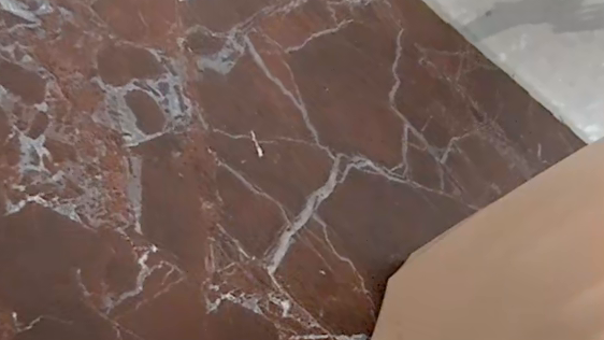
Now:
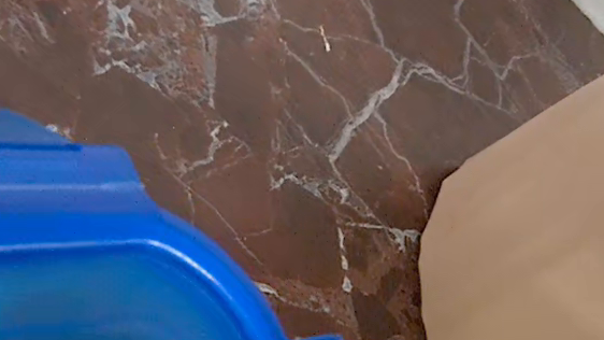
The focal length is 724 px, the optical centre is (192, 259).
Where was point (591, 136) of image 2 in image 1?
[532, 247]
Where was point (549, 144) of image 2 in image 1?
[491, 252]
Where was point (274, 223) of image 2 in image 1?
out of view
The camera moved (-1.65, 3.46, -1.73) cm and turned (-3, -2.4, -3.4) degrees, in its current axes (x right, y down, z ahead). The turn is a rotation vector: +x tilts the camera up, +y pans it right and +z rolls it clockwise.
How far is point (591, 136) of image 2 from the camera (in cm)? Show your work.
In image 1: (532, 247)
Lens distortion: small, but non-square pixels can throw off triangulation
Depth by eye ≈ 27.9 cm
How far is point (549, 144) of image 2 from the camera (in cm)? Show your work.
In image 1: (491, 252)
Lens distortion: small, but non-square pixels can throw off triangulation
Depth by eye ≈ 29.9 cm
